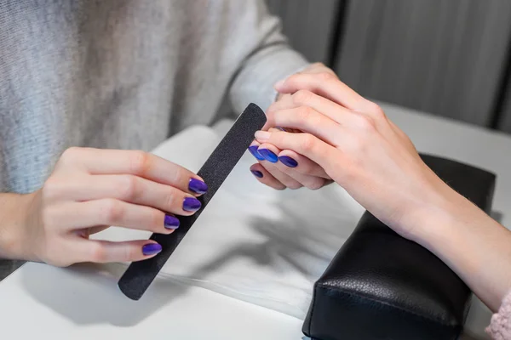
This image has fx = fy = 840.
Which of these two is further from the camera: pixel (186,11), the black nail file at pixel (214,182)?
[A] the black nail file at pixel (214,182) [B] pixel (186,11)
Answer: B
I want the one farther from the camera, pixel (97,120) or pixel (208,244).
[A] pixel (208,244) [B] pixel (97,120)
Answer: B
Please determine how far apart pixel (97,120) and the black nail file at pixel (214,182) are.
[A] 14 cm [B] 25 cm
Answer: B
